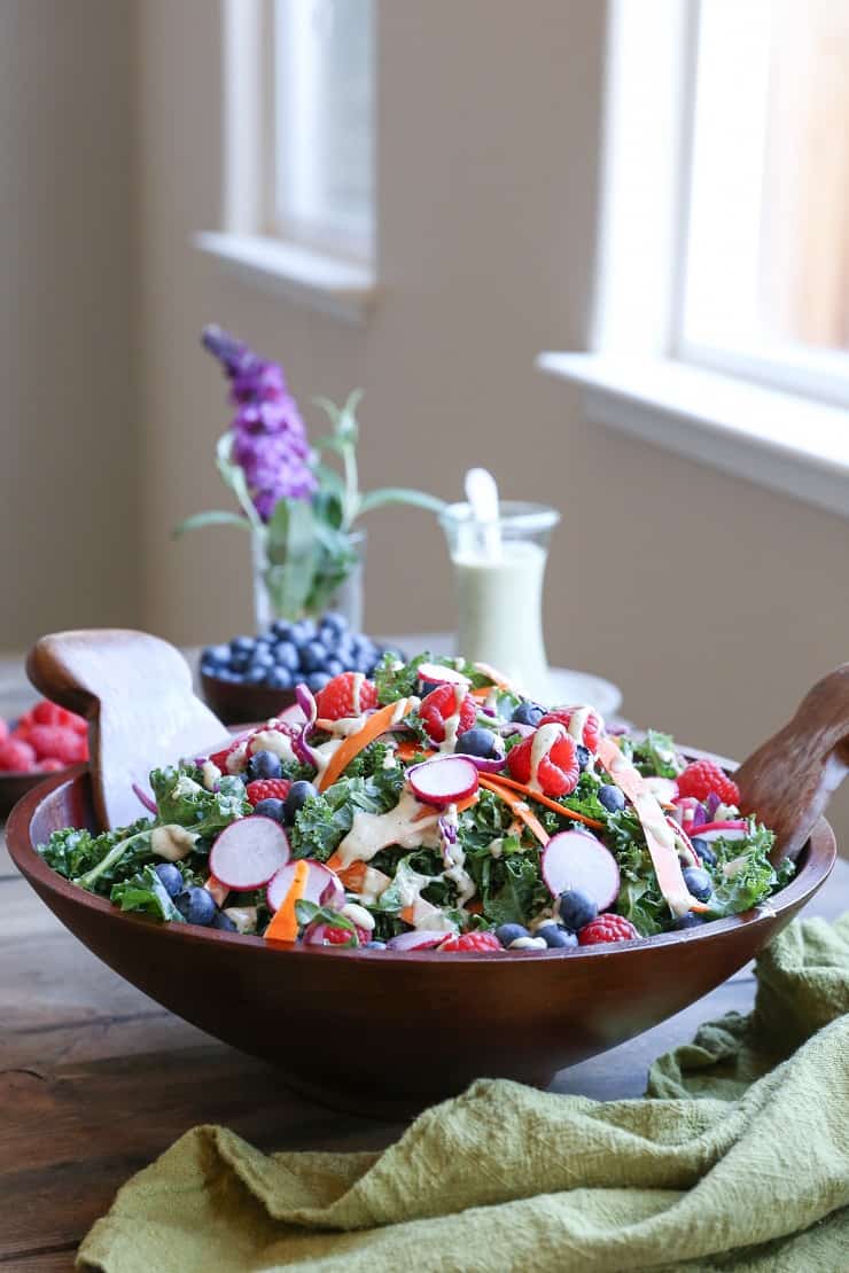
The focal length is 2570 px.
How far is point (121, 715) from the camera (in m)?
1.259
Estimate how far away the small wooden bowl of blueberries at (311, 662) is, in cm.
156.7
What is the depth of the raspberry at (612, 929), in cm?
101.3
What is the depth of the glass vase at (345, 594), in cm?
177.2
